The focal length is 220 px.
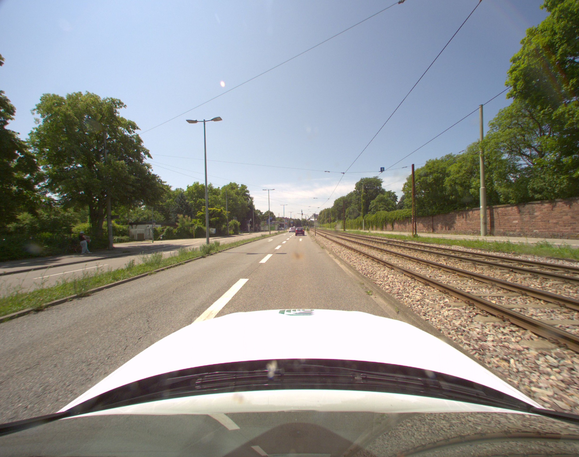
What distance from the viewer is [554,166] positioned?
12.4 metres

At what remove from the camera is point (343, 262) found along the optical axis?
8.44 metres

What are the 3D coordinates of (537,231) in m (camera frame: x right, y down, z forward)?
(15.64, 0.27, 13.88)

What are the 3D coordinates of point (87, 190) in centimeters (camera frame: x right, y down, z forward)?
(-1721, -306, 1808)

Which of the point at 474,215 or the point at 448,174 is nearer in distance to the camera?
the point at 474,215

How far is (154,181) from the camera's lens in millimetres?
22932

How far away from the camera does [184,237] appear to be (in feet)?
127

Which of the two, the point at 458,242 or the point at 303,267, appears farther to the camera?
the point at 458,242

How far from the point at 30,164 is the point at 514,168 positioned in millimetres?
35319

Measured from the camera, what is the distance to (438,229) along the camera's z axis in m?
23.8

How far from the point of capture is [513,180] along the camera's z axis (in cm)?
1625

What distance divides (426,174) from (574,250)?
53.6 ft

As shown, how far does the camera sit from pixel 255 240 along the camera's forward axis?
25085mm

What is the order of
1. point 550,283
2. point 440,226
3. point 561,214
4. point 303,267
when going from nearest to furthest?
point 550,283 → point 303,267 → point 561,214 → point 440,226

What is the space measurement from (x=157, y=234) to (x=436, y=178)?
41996 millimetres

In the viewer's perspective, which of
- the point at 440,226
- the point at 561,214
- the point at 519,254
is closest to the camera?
the point at 519,254

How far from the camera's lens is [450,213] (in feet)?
71.5

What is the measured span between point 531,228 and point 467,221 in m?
5.47

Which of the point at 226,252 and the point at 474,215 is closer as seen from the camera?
the point at 226,252

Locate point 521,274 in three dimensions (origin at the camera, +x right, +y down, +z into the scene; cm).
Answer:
(588, 121, 559)

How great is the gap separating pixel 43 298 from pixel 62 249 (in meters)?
16.8

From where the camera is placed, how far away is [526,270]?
19.2 feet

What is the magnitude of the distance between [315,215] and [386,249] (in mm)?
23525
